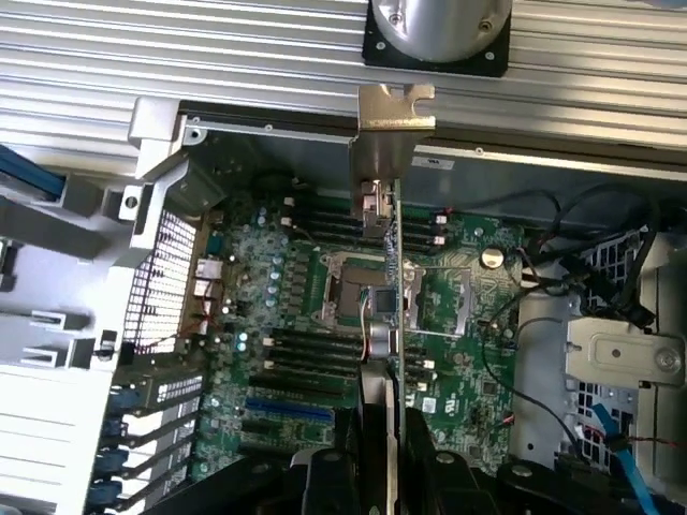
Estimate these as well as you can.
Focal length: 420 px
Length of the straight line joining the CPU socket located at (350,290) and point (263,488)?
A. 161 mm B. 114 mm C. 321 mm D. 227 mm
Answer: C
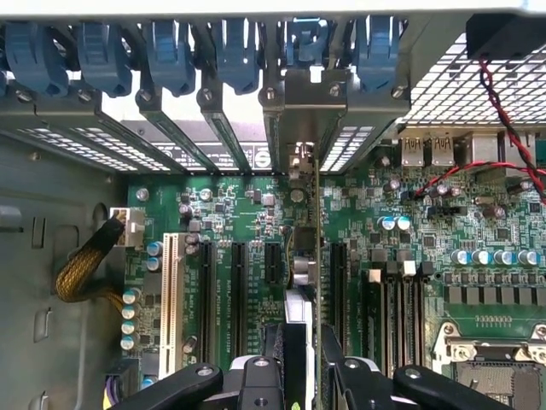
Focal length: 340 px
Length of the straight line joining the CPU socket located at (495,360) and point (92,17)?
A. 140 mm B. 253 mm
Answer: B
